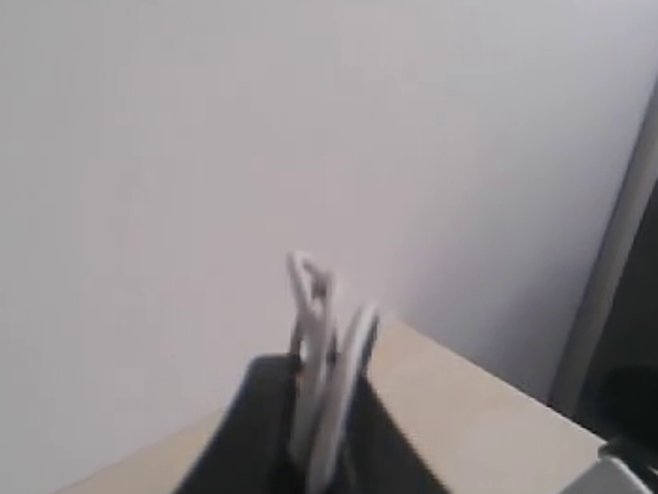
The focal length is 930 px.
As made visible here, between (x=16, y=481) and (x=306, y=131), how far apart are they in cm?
32.3

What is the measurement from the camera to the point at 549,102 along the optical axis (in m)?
1.040

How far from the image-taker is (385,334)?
95.6cm

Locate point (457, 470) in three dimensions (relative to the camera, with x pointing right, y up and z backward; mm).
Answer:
(104, -182, -784)

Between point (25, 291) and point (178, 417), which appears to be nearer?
point (25, 291)

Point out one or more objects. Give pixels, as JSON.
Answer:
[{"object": "cable", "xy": [312, 300]}]

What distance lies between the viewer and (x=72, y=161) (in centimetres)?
54.5

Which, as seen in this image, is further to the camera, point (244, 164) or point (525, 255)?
point (525, 255)

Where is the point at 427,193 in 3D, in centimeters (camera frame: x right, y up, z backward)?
(9.6, 5.3, -90.8)

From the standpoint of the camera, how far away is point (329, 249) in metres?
0.814

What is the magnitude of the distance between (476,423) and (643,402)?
1556 millimetres

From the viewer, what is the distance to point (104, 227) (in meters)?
0.590

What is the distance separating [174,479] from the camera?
2.323 ft

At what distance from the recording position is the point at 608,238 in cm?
139.5

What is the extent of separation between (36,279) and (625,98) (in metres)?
0.889

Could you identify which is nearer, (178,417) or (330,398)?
(330,398)

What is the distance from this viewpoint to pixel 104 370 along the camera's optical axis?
65.2cm

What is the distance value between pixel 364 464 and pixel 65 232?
0.504 meters
